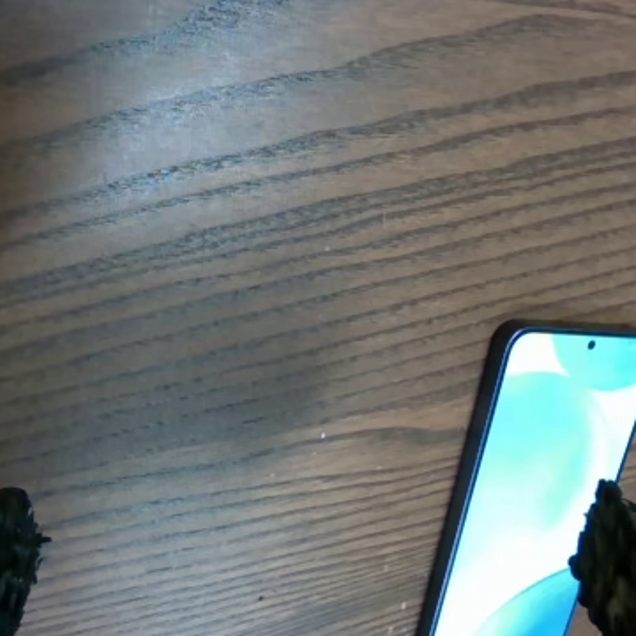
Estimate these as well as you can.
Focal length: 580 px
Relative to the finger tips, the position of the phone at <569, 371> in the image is higher.
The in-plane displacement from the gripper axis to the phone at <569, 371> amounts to 9 cm to the right and 3 cm down.
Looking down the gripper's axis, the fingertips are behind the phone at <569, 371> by 10 cm.
